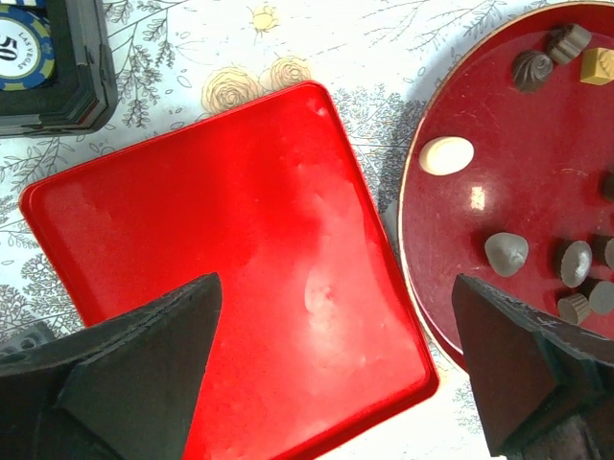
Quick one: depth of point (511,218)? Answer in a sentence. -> The depth at point (511,218) is 12.0 in.
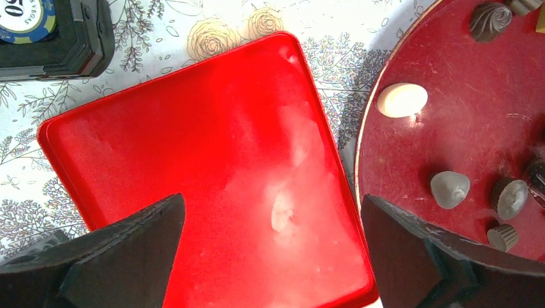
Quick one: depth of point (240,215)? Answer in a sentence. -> The depth at point (240,215) is 10.3 in.
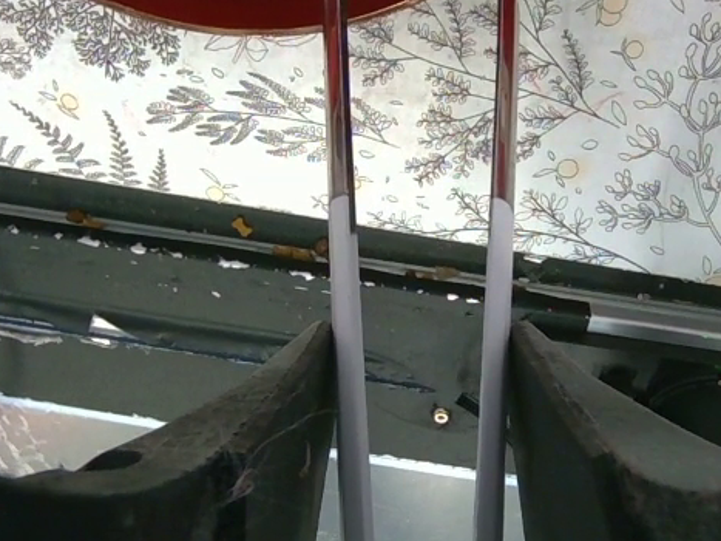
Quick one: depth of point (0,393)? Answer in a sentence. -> The depth at point (0,393) is 16.5 in.
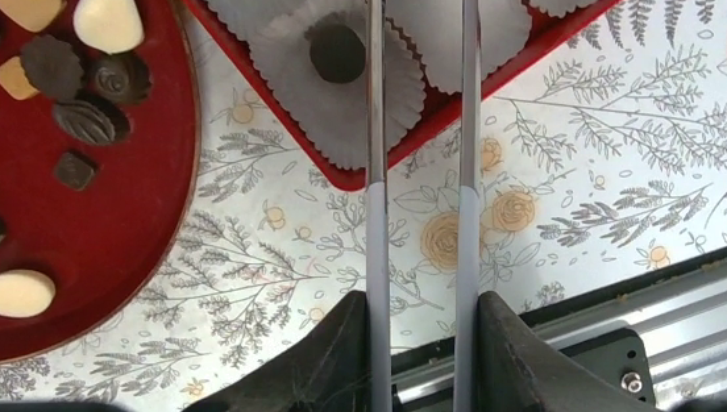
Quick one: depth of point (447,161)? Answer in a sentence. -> The depth at point (447,161) is 13.2 in.
